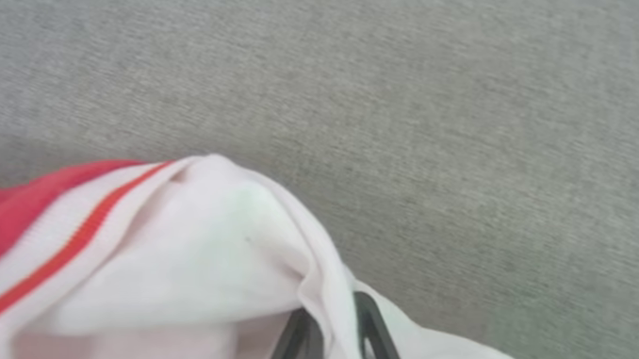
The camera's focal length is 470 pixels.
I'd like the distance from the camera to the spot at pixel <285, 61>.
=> roughly 183 mm
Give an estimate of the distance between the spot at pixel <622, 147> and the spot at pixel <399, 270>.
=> roughly 96 mm
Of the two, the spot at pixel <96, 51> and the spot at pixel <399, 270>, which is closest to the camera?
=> the spot at pixel <399, 270>
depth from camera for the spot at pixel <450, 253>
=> roughly 155 mm
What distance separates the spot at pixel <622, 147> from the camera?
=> roughly 169 mm
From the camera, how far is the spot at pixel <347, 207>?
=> roughly 161 mm
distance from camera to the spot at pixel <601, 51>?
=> roughly 185 mm
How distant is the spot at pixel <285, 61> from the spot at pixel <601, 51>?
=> roughly 124 mm
